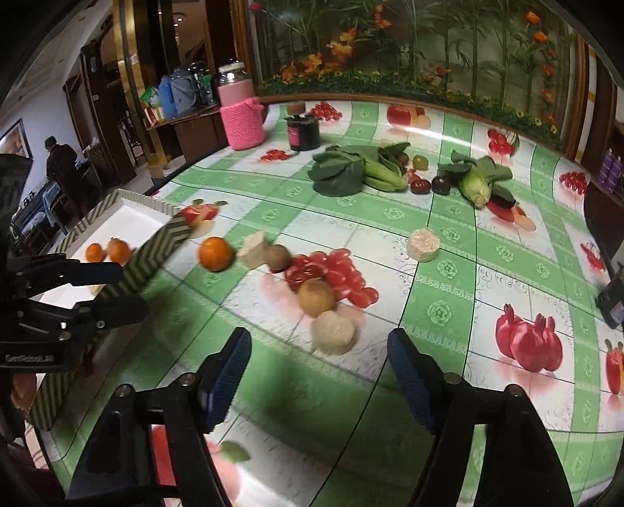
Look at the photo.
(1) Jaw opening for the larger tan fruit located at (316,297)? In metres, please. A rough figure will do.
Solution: It's about 0.03 metres across.
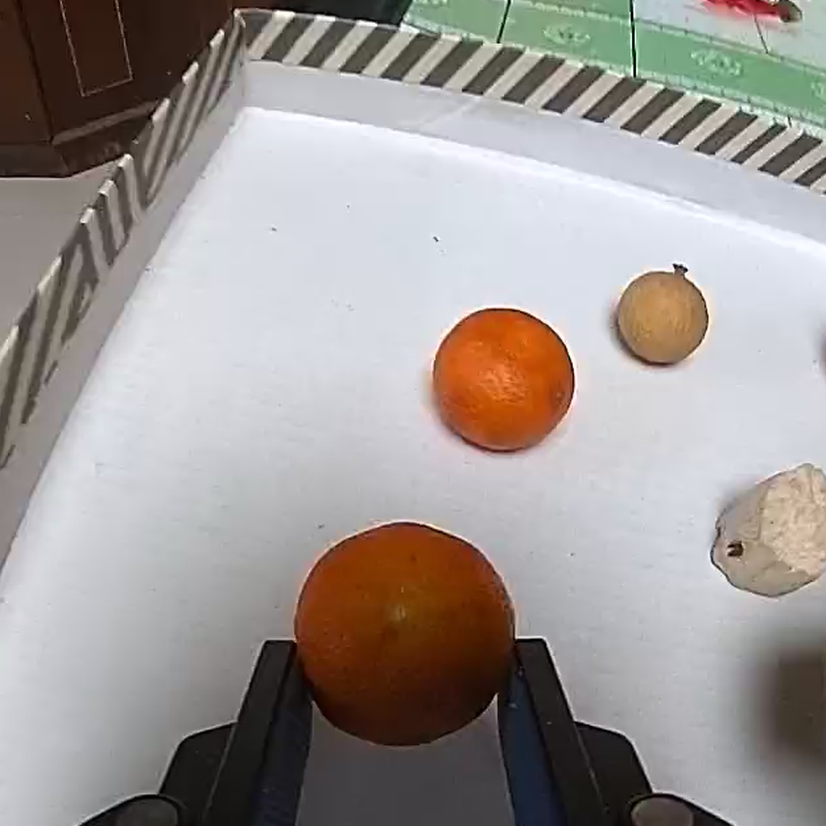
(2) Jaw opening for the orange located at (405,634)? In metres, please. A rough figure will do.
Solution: It's about 0.03 metres across.
